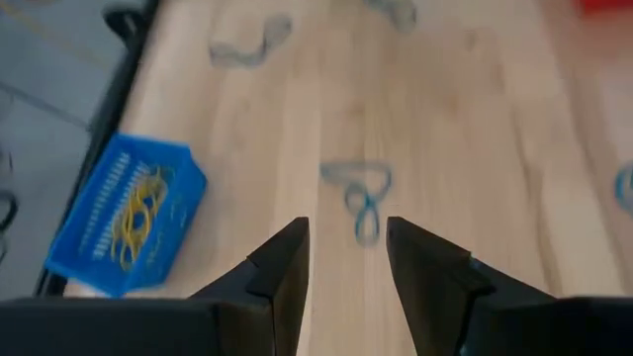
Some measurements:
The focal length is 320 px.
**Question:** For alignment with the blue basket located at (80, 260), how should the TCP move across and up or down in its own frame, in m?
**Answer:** left 0.263 metres; down 0.138 metres

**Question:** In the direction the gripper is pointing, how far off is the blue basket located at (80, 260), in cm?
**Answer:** 18.9 centimetres

